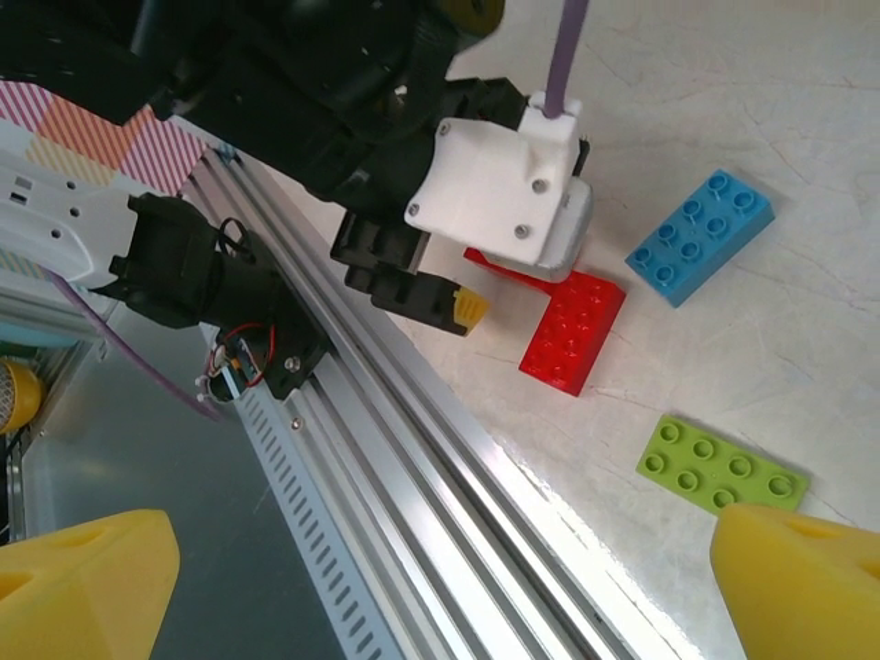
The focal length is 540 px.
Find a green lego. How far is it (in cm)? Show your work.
Location: (712, 473)
Edges: (707, 510), (736, 445)
Span in pixels = √((736 - 707)² + (510 - 445)²) = 71 px
Actual span ≈ 3.2 cm
Distance from the camera = focal length × actual span / span in pixels = 540 × 3.2 / 71 = 24.3 cm
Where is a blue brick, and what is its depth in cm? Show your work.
Location: (725, 212)
Edges: (677, 210), (726, 260)
Span in pixels = √((726 - 677)² + (260 - 210)²) = 70 px
Actual span ≈ 3.5 cm
Distance from the camera = focal length × actual span / span in pixels = 540 × 3.5 / 70 = 27.0 cm
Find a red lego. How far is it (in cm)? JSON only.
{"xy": [585, 305], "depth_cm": 29.2}
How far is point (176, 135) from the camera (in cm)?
67.0
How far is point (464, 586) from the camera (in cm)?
31.1
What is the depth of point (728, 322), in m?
0.262
